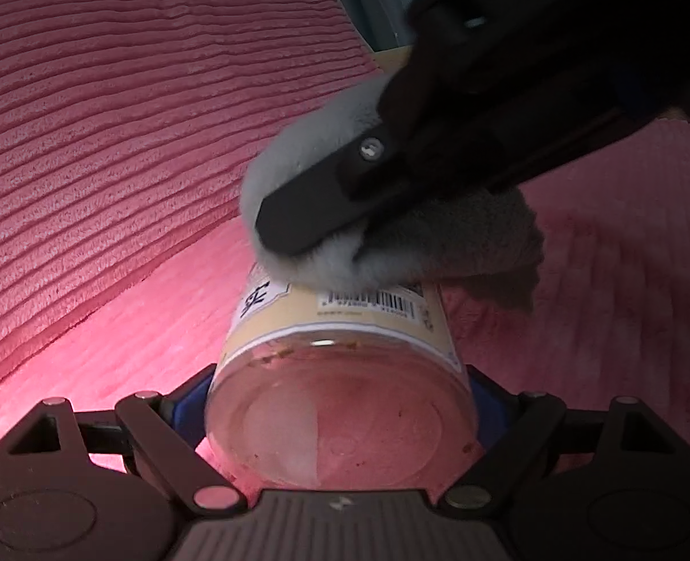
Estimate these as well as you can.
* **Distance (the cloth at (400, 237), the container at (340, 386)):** 1.9 inches.
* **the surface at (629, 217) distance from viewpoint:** 10.0 inches.
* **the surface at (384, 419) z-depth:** 4.2 inches.
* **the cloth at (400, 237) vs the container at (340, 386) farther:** The cloth.
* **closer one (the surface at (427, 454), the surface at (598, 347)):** The surface at (427, 454).
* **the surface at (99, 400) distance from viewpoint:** 9.2 inches.
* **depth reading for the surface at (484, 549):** 1.9 inches.
